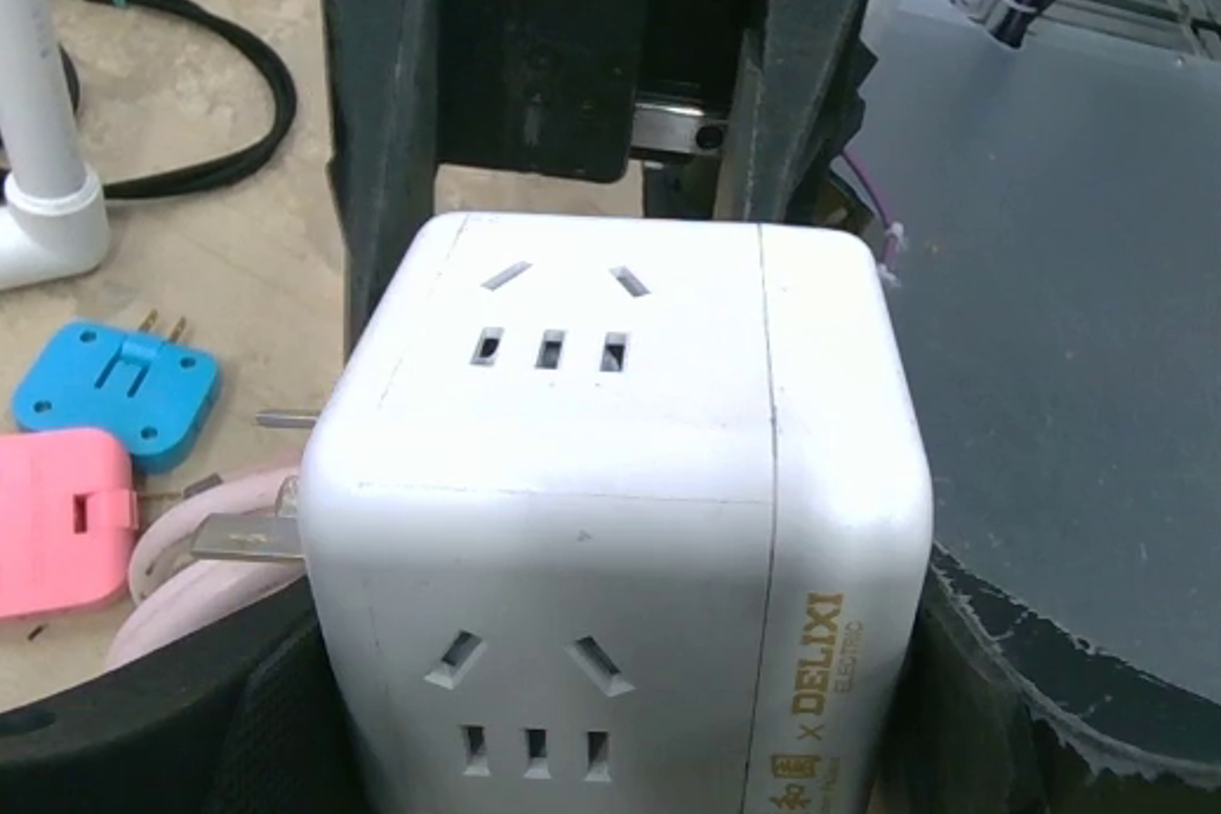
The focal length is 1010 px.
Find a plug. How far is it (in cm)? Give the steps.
Location: (125, 382)
Opposite edges: (42, 353), (208, 413)
Apparent size = √((208 − 42)² + (413 − 353)²) = 177 px
Actual size ≈ 6.8 cm
Distance = focal length × actual size / apparent size = 1010 × 6.8 / 177 = 38.8 cm
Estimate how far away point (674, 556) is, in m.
0.088
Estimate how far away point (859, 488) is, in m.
0.088
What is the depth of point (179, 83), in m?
0.524
